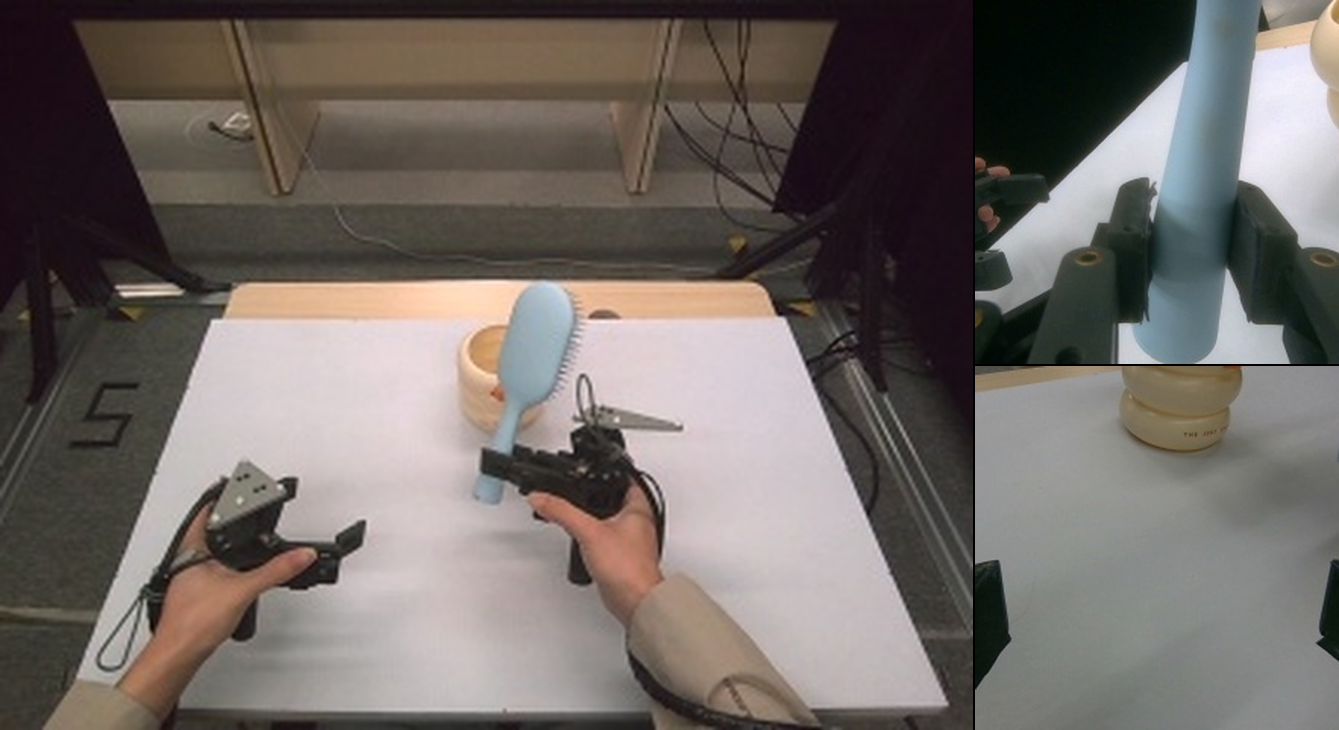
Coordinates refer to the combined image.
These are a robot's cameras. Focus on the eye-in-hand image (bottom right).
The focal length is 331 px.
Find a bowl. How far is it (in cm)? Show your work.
Pixel: (1181, 407)
Edges: (1119, 408), (1229, 408)
Size in pixels = 1229 - 1119 = 110 px
Actual size ≈ 9.4 cm
Distance = focal length · actual size / size in pixels = 331 · 9.4 / 110 = 28.3 cm
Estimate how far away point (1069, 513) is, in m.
0.23
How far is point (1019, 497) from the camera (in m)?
0.23
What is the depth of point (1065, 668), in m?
0.15
